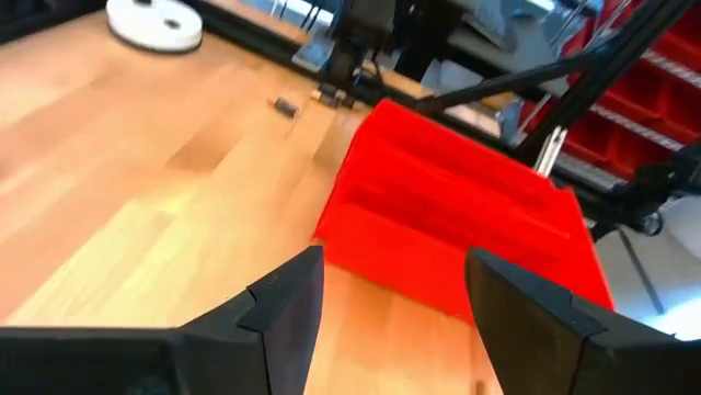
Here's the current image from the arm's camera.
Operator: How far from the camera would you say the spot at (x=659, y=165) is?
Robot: ~61 centimetres
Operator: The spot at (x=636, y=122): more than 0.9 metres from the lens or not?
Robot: yes
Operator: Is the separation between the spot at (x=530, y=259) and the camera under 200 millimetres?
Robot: no
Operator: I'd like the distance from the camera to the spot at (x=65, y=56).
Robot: ~44 centimetres
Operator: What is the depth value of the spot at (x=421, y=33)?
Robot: ~89 centimetres
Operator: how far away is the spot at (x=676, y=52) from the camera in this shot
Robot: ~176 centimetres
